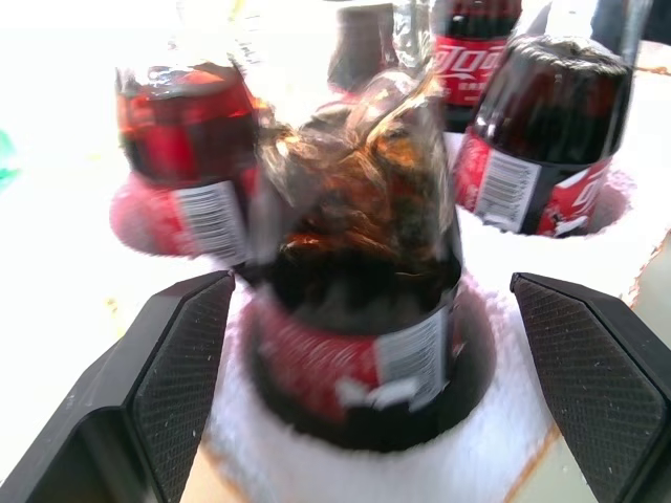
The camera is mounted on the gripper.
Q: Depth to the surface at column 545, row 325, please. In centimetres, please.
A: 8.8 cm
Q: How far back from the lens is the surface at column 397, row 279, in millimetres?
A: 80 mm
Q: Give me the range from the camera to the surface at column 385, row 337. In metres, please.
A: 0.082 m
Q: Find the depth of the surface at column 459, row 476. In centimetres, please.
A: 8.6 cm
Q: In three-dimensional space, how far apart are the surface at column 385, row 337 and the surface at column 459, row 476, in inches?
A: 1.3 in
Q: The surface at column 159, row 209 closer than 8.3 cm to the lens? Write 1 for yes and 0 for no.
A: 0
